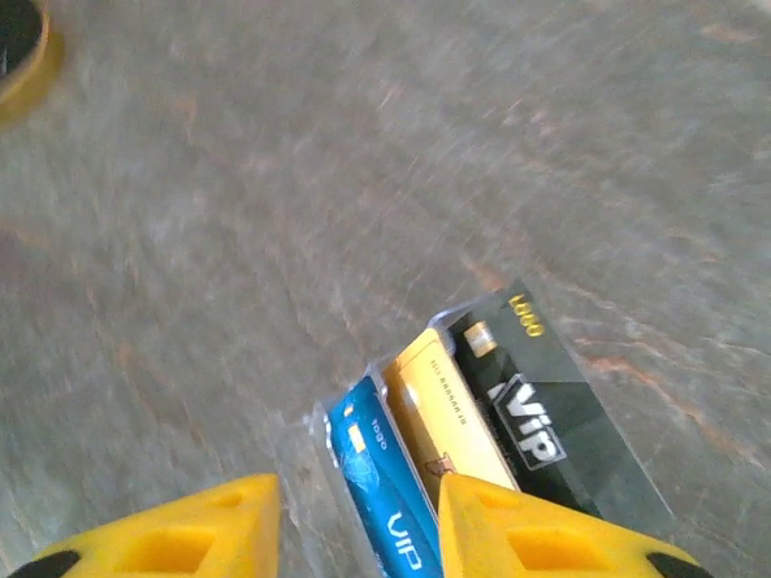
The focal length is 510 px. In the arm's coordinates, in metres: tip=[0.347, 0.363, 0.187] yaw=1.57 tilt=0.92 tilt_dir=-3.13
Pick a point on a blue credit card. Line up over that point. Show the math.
Blue credit card: at (397, 513)
Going straight down, the gripper lands at: (368, 531)
Offset right in the picture ≈ 0.011 m
Offset up in the picture ≈ 0.006 m
Picture right, in the arm's axes = (cos(yaw), sin(yaw)) = (cos(1.57), sin(1.57)) = (0.001, 1.000)
Picture up, in the arm's axes = (-sin(yaw), cos(yaw)) = (-1.000, 0.001)
Move = offset right · picture right + offset up · picture up = 0.011 · (0.001, 1.000) + 0.006 · (-1.000, 0.001) = (-0.006, 0.011) m
New position = tip + move = (0.347, 0.363) + (-0.006, 0.011) = (0.341, 0.374) m
Length of the move = √((-0.006)² + 0.011²) = 0.013 m
Lined up already (within 0.02 m)? 0.013 < 0.02, so yes
